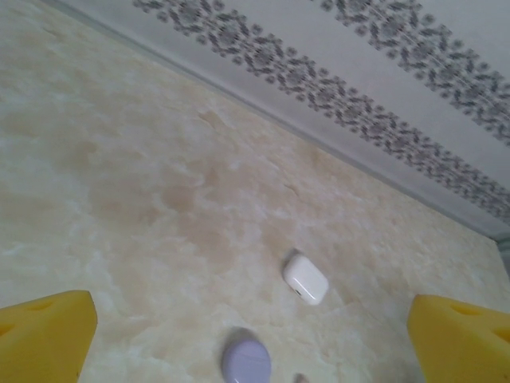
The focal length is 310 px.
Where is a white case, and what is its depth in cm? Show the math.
Pixel: (304, 278)
Endpoints: (288, 262), (323, 296)
Apparent span = √((323 − 288)² + (296 − 262)²) = 49 px
Actual span ≈ 5.9 cm
Depth = focal length × actual span / apparent span = 310 × 5.9 / 49 = 37.3 cm
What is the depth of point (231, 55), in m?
0.471
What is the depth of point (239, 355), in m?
0.295
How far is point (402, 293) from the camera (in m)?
0.485
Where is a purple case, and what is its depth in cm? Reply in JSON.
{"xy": [245, 361], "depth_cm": 29.4}
